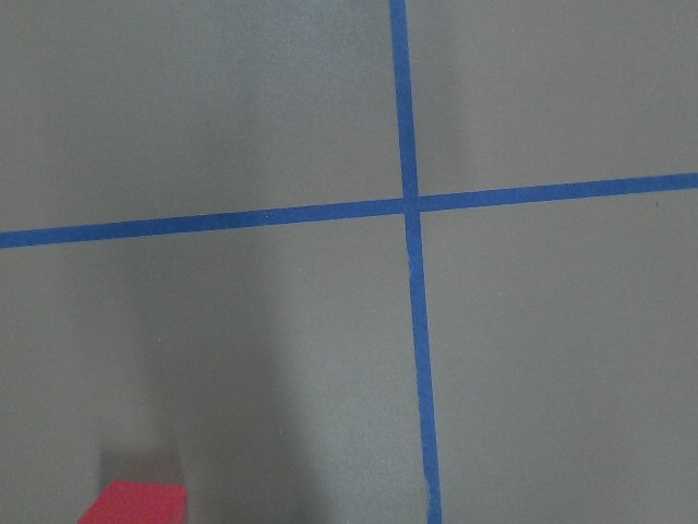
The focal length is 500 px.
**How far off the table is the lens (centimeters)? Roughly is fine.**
Roughly 32 centimeters.

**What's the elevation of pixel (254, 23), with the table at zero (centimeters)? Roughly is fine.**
Roughly 0 centimeters.

